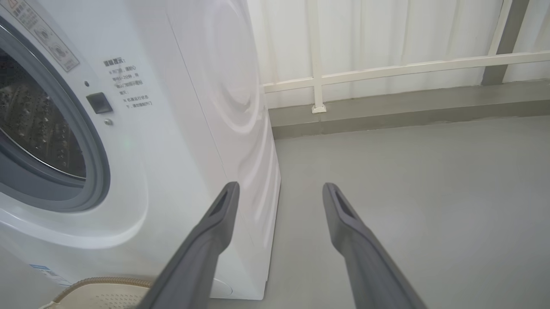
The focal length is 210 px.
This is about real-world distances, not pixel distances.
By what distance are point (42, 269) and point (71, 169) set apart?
11.80 inches

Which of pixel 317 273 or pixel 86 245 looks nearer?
pixel 86 245

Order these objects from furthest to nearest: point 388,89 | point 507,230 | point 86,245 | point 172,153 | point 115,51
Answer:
point 388,89 > point 507,230 > point 86,245 > point 172,153 > point 115,51

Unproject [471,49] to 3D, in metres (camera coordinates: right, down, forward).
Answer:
(0.881, -0.540, 0.886)

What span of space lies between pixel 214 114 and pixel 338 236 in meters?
0.25

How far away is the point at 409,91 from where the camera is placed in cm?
111.6

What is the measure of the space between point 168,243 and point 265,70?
98.2cm

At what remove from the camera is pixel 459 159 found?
28.52 inches

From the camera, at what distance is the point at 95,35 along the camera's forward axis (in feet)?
0.57

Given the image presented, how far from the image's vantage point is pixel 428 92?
3.534ft

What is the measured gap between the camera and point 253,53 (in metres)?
0.53

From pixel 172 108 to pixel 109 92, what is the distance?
0.209 ft

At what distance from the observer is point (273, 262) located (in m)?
0.55

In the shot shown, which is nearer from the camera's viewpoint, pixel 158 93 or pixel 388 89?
pixel 158 93

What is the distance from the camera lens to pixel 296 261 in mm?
540

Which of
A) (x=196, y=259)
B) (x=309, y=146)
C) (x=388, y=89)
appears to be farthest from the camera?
(x=388, y=89)

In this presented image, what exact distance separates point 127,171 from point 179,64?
0.557 ft

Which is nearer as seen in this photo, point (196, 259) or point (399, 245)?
point (196, 259)

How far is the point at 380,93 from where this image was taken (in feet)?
3.76

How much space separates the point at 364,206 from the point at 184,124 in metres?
0.58

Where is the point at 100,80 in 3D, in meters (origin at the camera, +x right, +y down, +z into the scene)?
(-0.164, -0.087, 0.196)

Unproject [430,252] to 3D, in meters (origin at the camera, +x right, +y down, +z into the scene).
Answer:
(0.375, 0.195, 0.491)

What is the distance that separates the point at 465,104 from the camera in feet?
2.94
